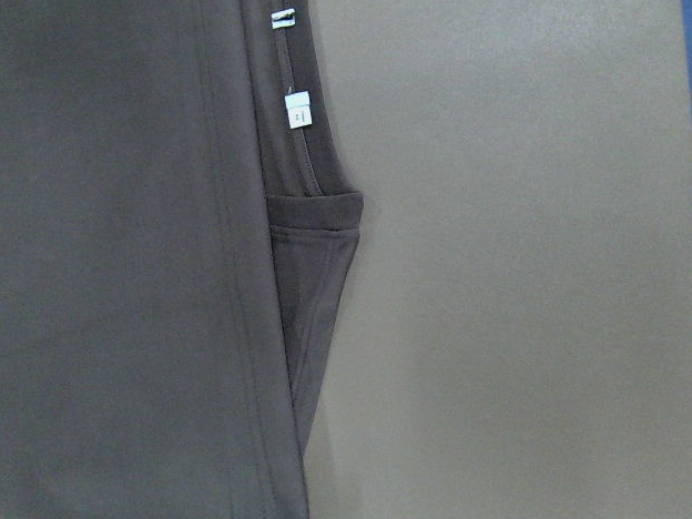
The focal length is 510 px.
Query: For this image, determine the depth of point (677,486).
Options: 4.8 in | 2.6 in | 8.7 in | 15.8 in
Result: 8.7 in
Query: please estimate depth for point (639,326)
Options: 5.9 in | 9.0 in | 3.9 in
Result: 9.0 in
Query: Estimate how far from the lens point (372,68) is.
Options: 17.8 in | 10.6 in | 3.8 in | 6.3 in
Result: 10.6 in
Query: Based on this photo, what's the distance between point (313,395) and point (677,486)?
Options: 6.6 in | 12.7 in | 47.0 in | 24.5 in
Result: 6.6 in
Query: What depth would a depth sensor at the camera report for point (373,394)?
Options: 10.1 in | 21.7 in
Result: 10.1 in
